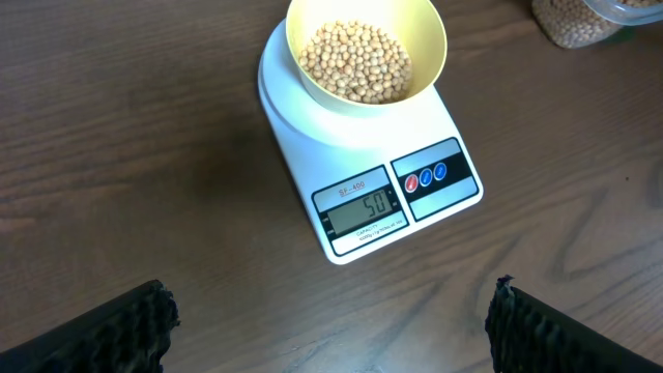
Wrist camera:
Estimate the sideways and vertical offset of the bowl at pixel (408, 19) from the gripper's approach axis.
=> right: 0.061 m; up: 0.075 m
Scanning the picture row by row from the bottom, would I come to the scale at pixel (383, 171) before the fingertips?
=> no
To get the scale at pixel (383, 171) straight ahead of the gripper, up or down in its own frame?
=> down
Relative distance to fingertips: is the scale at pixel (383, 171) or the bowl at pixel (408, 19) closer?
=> scale
